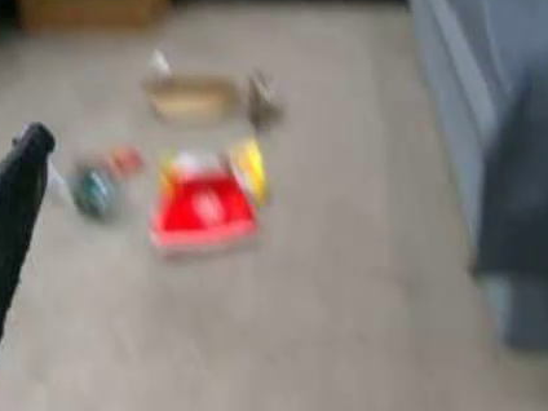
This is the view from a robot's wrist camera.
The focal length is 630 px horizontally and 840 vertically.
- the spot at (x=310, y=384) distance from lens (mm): 714
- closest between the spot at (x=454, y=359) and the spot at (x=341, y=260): spot at (x=454, y=359)
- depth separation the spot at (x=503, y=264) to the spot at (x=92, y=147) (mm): 587
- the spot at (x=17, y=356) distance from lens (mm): 769
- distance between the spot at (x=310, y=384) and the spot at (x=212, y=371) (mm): 116
